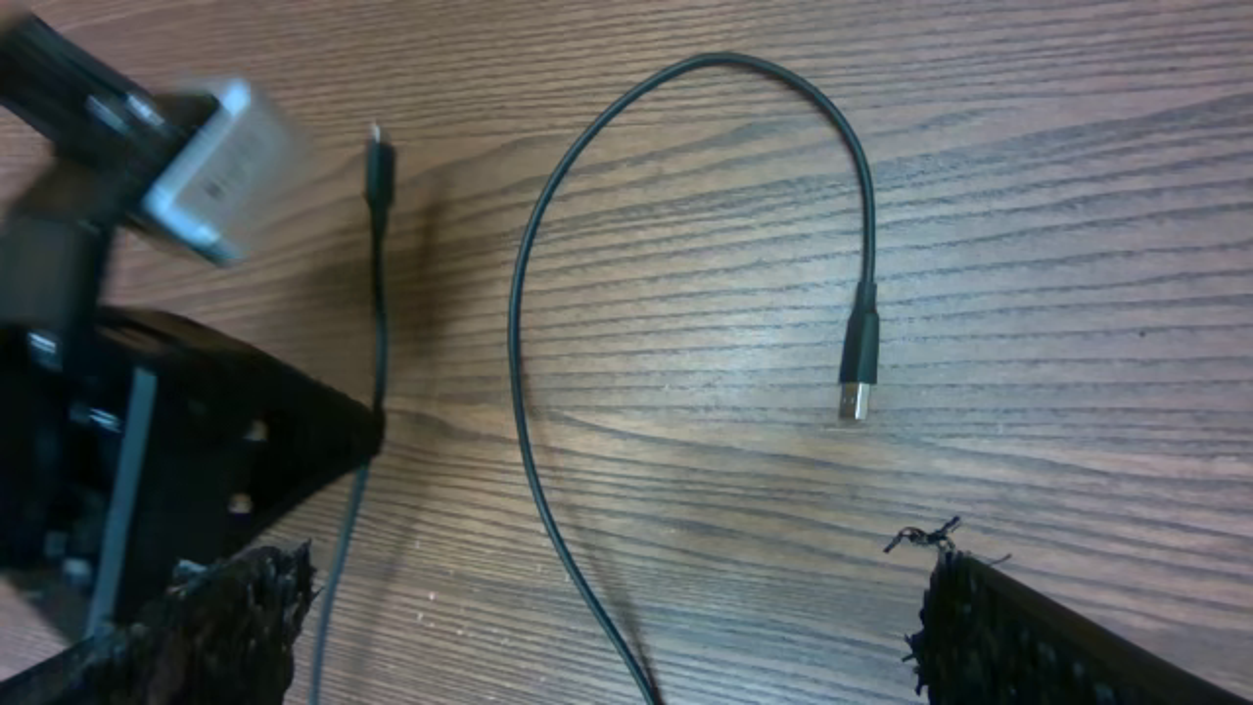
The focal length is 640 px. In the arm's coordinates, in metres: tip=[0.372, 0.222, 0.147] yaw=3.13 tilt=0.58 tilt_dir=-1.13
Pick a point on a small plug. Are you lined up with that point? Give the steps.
Small plug: pixel (858, 365)
Going straight down, the gripper lands at: (731, 476)
Offset right in the image ~ 0.046 m
Offset up in the image ~ 0.042 m
Image right, in the arm's axes = (cos(yaw), sin(yaw)) = (cos(3.13), sin(3.13)) = (-1.000, 0.012)
Image up, in the arm's axes = (-sin(yaw), cos(yaw)) = (-0.012, -1.000)
Move = offset right * image right + offset up * image up = 0.046 * (-1.000, 0.012) + 0.042 * (-0.012, -1.000) = (-0.047, -0.041) m
New position = tip + move = (0.372, 0.222) + (-0.047, -0.041) = (0.325, 0.181) m
Length of the move = sqrt((-0.047)**2 + (-0.041)**2) = 0.062 m
Lined up (within 0.02 m)? 0.062 >= 0.02, so no
